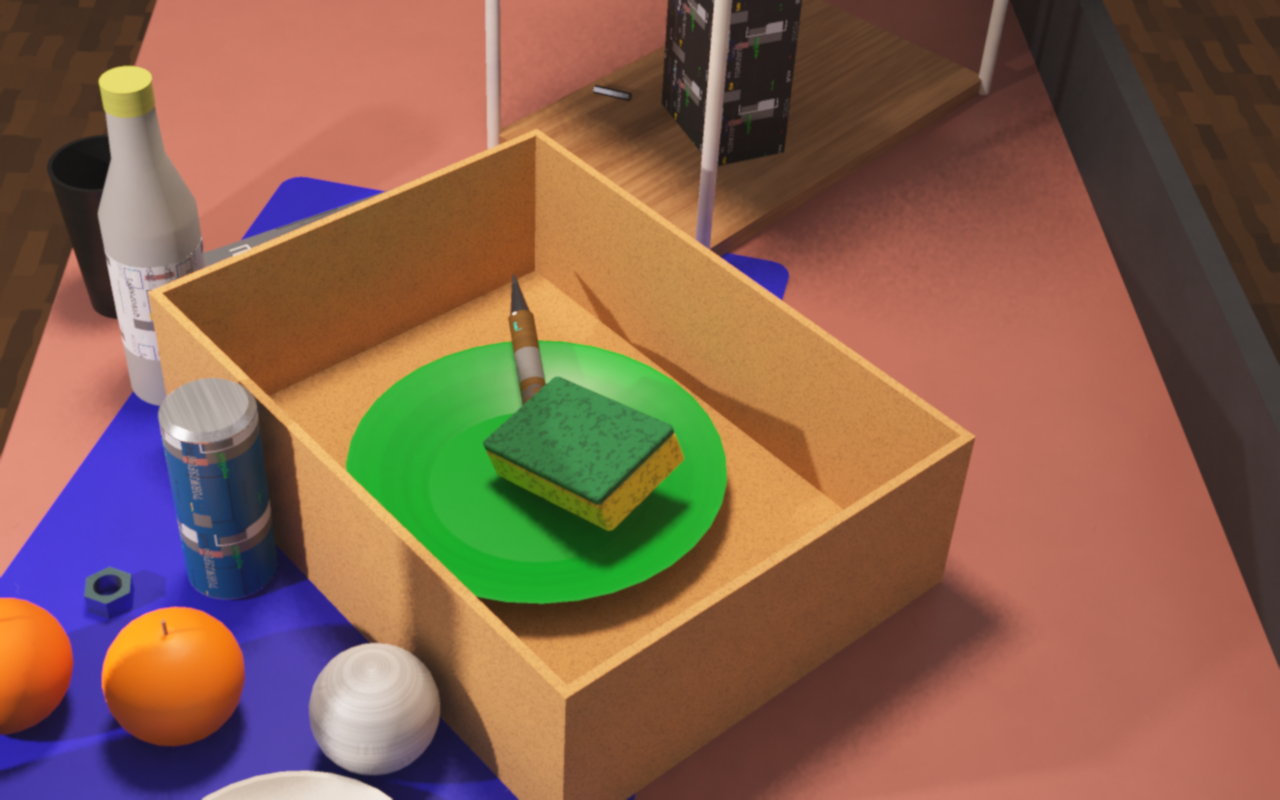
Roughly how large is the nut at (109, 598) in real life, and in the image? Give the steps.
Physical size ≈ 3.1 cm
Edge pixels: (109, 567), (109, 618)
Size in pixels = 618 − 567 = 51 px
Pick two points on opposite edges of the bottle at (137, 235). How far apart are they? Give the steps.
Physical size ≈ 5.8 cm
Edge pixels: (104, 242), (199, 225)
Size in pixels = √((199 − 104)² + (242 − 225)²) = 97 px
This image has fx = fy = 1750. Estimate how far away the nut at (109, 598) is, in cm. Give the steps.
Depth = focal length × physical size ÷ size in pixels = 1750 × 3.1 ÷ 51 = 106.4 cm
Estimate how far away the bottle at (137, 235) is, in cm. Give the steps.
Depth = focal length × physical size ÷ size in pixels = 1750 × 5.8 ÷ 97 = 104.6 cm
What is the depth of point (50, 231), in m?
2.573
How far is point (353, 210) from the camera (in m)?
1.128
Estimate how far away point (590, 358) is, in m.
1.178
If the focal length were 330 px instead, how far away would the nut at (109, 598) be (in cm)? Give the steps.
Depth = focal length × physical size ÷ size in pixels = 330 × 3.1 ÷ 51 = 20.1 cm
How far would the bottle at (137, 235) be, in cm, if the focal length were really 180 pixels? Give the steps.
Depth = focal length × physical size ÷ size in pixels = 180 × 5.8 ÷ 97 = 10.8 cm
